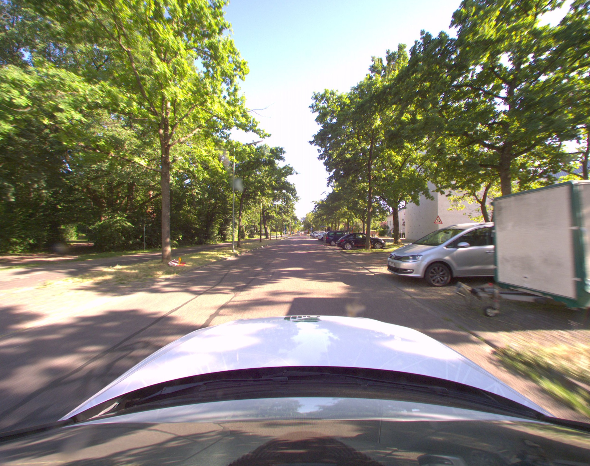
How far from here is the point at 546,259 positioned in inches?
150

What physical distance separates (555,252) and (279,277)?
637cm

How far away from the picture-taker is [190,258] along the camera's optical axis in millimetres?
12532

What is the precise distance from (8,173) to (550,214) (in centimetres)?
1869

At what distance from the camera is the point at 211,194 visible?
22.8 meters

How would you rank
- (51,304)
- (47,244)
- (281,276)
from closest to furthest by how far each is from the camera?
(51,304) → (281,276) → (47,244)

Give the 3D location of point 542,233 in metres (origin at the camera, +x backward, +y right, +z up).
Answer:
(-3.86, 4.25, -0.03)

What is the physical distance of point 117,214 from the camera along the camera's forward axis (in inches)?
782

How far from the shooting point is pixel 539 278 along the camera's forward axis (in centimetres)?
392

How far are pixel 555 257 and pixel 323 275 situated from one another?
5.39 meters

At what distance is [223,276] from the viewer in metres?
8.02

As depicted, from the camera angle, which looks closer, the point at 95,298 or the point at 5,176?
the point at 95,298

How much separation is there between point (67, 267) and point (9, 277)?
2.15 metres

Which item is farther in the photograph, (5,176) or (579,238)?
(5,176)

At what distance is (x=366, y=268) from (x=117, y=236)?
63.5 ft

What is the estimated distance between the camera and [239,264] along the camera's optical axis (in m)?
11.2

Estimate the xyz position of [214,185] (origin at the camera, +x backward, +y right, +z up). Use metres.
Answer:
(-26.14, -9.98, 5.41)

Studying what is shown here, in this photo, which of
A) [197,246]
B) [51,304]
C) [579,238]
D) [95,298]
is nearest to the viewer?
[579,238]

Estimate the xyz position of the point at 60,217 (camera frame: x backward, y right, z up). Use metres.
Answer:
(-26.19, -28.33, 1.71)

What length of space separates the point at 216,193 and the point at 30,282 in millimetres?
16481

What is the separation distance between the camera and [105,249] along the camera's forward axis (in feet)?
58.4

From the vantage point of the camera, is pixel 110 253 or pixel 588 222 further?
pixel 110 253

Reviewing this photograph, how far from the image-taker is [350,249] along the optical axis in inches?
688
